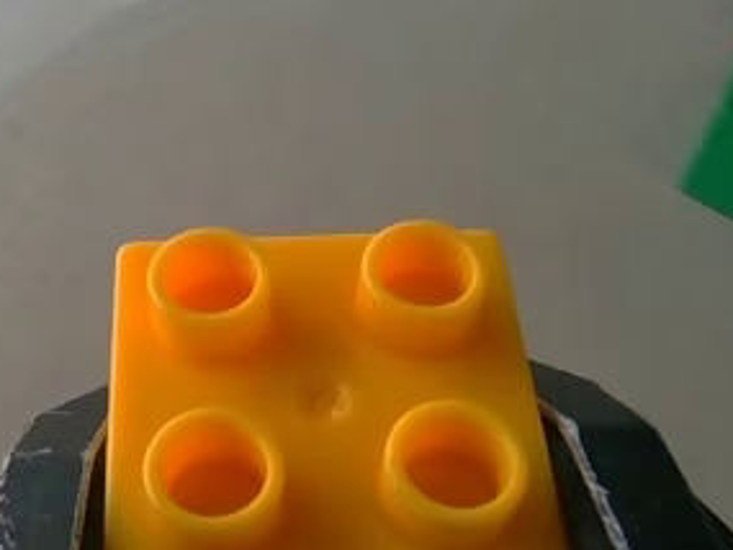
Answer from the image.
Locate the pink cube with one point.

Not in frame

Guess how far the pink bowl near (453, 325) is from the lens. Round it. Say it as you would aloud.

Pink bowl not found

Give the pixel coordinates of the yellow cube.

(325, 481)

